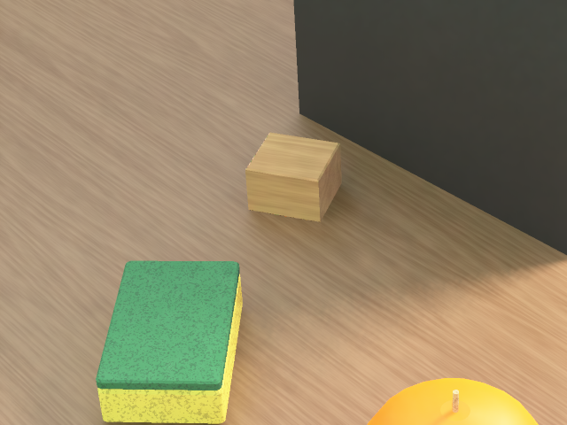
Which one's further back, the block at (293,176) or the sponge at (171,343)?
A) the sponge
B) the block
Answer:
B
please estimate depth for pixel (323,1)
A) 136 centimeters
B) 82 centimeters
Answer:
B
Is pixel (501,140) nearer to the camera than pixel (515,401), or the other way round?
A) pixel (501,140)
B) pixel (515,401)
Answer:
B
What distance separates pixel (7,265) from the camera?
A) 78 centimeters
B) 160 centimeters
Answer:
A
